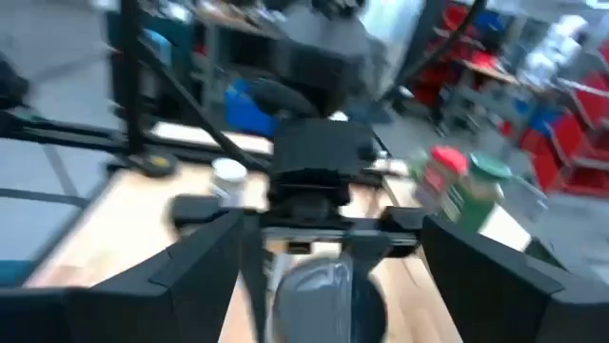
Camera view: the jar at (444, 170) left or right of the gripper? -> right
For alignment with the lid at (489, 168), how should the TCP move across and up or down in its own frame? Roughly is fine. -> 19 centimeters right, then 6 centimeters down
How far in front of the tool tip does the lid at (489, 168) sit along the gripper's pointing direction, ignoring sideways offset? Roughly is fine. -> 22 centimeters
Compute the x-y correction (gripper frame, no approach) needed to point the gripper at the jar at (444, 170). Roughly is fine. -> 17 centimeters right, then 8 centimeters down
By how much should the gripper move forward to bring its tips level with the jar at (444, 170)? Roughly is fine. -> 29 centimeters
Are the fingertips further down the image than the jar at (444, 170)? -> yes
